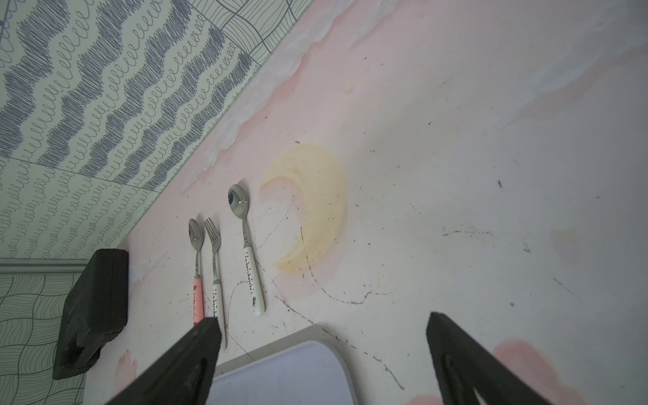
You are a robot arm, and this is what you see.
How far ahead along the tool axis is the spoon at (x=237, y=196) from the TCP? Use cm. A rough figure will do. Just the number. 24
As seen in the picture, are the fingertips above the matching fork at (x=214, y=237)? no
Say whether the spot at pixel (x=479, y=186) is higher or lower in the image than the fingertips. higher
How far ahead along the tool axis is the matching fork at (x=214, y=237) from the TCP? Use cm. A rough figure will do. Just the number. 24
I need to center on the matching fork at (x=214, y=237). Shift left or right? left
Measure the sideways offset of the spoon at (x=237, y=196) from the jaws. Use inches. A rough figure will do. 5 to the left
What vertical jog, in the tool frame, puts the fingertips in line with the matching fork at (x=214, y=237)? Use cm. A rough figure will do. 13 down
